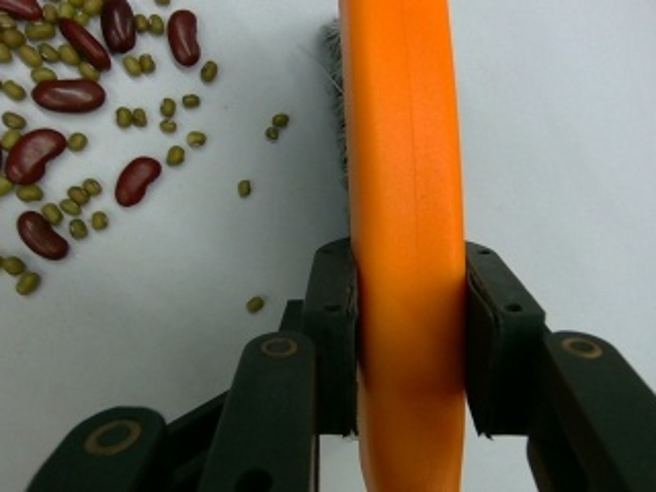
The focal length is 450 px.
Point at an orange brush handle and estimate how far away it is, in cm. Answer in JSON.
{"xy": [396, 52], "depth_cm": 7.7}
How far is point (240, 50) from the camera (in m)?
0.139
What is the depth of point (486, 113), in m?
0.187
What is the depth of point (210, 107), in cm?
13.5
